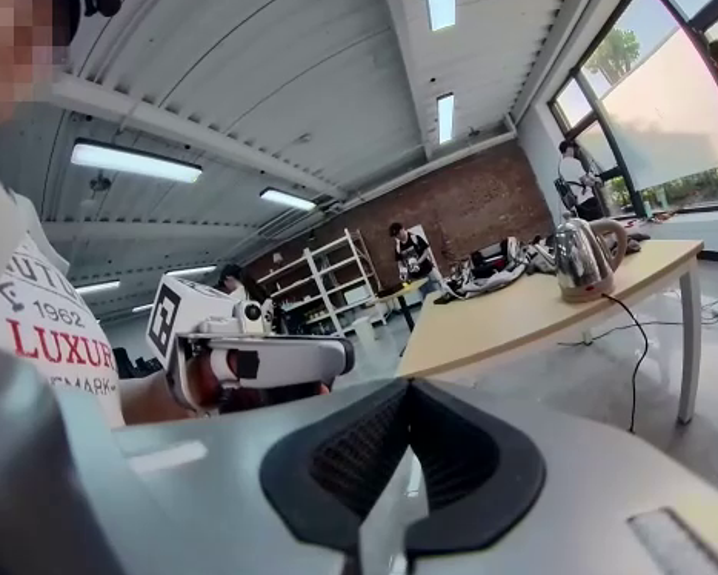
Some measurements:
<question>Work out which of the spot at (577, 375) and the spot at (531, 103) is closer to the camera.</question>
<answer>the spot at (577, 375)</answer>
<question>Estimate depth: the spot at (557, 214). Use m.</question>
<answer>3.14m</answer>
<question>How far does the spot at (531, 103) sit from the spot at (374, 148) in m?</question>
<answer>2.71m</answer>
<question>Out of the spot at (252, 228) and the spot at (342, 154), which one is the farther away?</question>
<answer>the spot at (252, 228)</answer>
